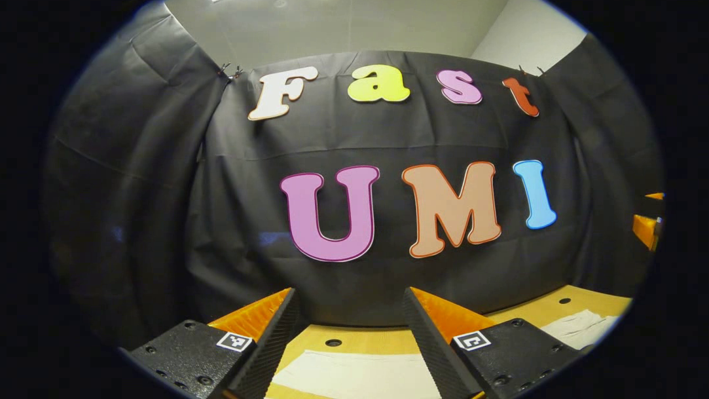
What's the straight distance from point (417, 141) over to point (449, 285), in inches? 21.2 inches.
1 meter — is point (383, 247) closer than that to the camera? Yes.
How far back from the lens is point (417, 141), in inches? 24.9 inches.
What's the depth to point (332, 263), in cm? 58.6 centimeters.
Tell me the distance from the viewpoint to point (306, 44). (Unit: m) 1.435 meters.
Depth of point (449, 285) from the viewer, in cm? 56.6 centimeters.
